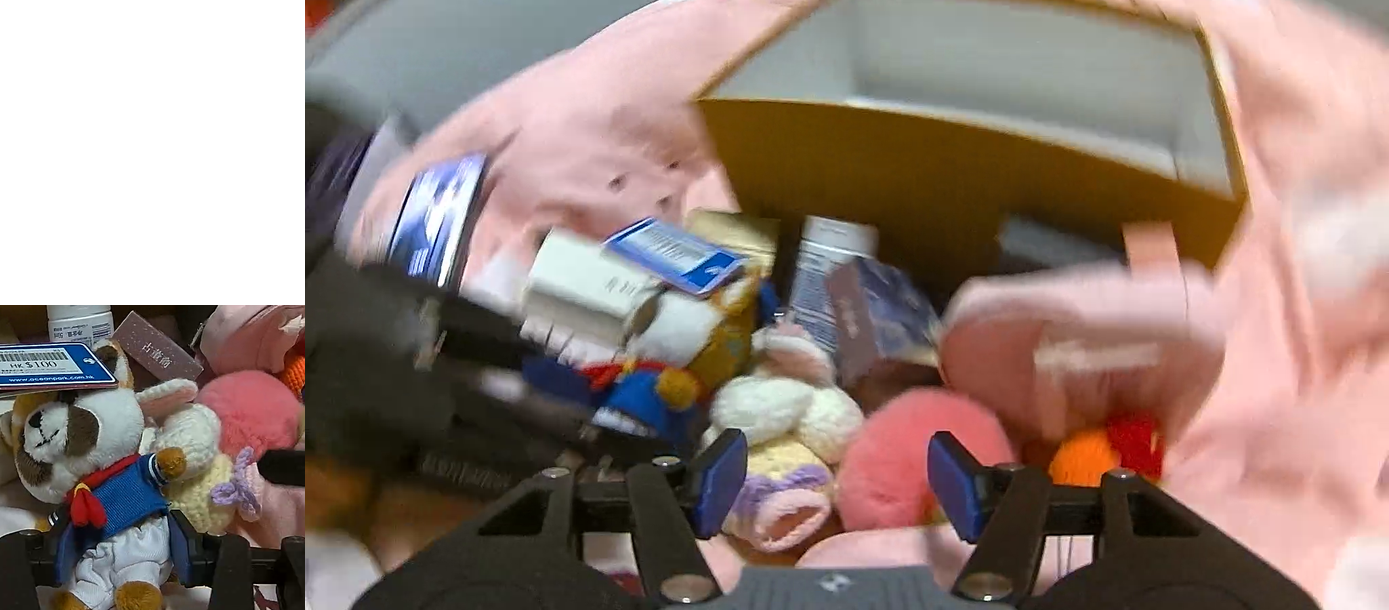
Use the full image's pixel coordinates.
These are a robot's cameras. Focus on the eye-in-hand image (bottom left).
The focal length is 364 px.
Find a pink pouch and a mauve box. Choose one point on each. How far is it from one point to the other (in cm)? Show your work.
Pink pouch: pixel (274, 317), depth: about 21.9 cm
Mauve box: pixel (158, 346), depth: about 21.8 cm
Gap across the image: about 8.3 cm
Depth gap = 21.9 - 21.8 = 0.1 cm
Total distance = sqrt(gap across the image^2 + depth gap^2) = sqrt(8.3^2 + 0.1^2) = 8.3 cm
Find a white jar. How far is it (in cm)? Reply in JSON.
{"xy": [80, 314], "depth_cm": 22.7}
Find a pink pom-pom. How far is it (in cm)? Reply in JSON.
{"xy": [250, 414], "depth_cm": 21.3}
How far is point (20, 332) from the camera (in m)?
0.249
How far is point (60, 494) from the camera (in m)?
0.156
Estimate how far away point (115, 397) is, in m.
0.159
